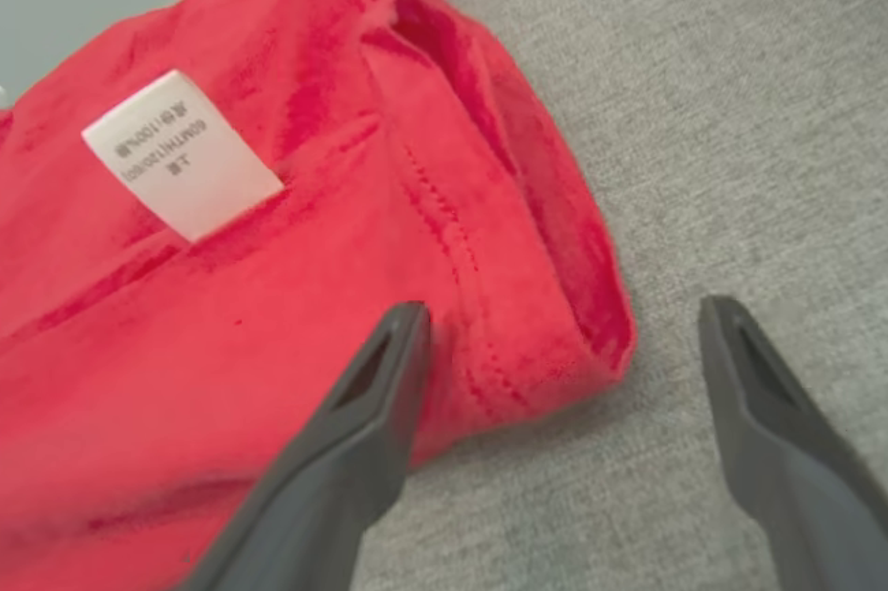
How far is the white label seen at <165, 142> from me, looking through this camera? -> 14.2 cm
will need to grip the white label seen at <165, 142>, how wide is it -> 3.4 cm
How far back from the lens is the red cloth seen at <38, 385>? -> 16.9 cm
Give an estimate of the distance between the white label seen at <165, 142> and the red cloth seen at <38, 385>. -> 8.0 cm
